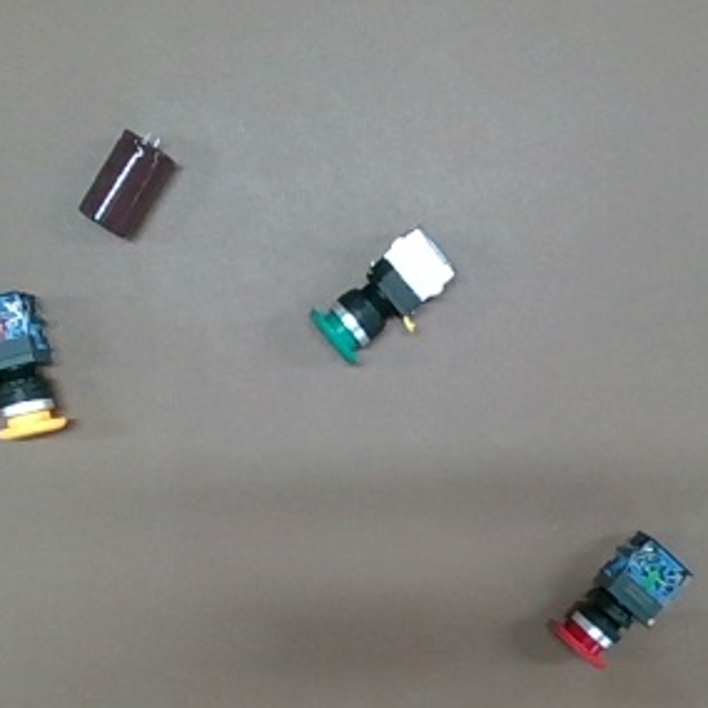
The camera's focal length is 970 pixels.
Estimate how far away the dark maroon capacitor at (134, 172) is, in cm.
51.4
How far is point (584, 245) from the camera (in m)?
0.543
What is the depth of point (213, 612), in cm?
58.1
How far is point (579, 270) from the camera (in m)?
0.545
